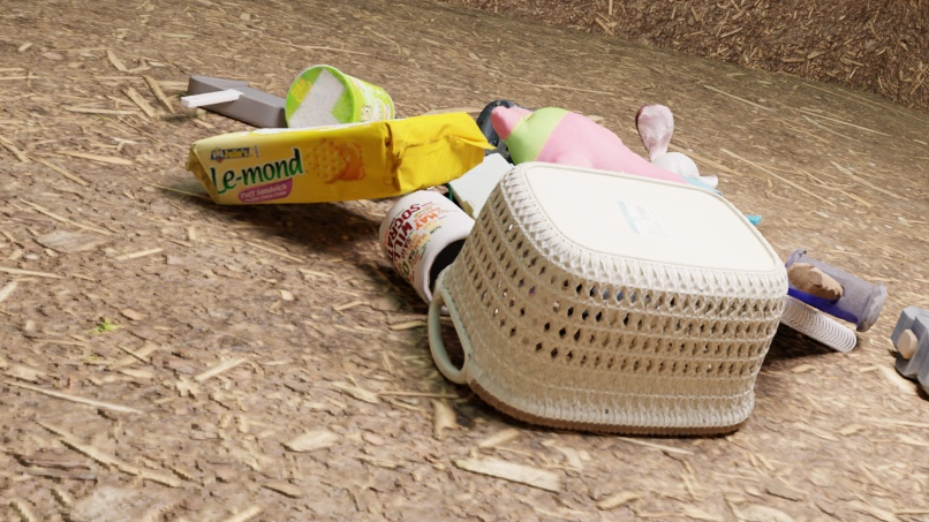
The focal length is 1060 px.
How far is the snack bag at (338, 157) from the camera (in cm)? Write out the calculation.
Edges: (189, 169), (489, 144)
Real span ≈ 27.4 cm
Apparent span = √((489 - 189)² + (169 - 144)²) = 301 px
Distance from the camera = focal length · real span / apparent span = 1060 · 27.4 / 301 = 96.5 cm
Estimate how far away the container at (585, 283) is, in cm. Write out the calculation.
Edges: (431, 299), (786, 299)
Real span ≈ 25.9 cm
Apparent span = 786 - 431 = 355 px
Distance from the camera = focal length · real span / apparent span = 1060 · 25.9 / 355 = 77.3 cm
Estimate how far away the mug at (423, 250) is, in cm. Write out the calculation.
Edges: (446, 197), (400, 276)
Real span ≈ 7.6 cm
Apparent span = √((446 - 400)² + (276 - 197)²) = 91 px
Distance from the camera = focal length · real span / apparent span = 1060 · 7.6 / 91 = 88.5 cm
